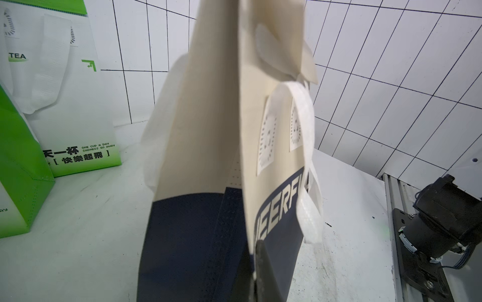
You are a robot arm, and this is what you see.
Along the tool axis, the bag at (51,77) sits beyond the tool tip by 19.7 centimeters.
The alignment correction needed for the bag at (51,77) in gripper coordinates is 28.2 centimeters left and 6.8 centimeters up.
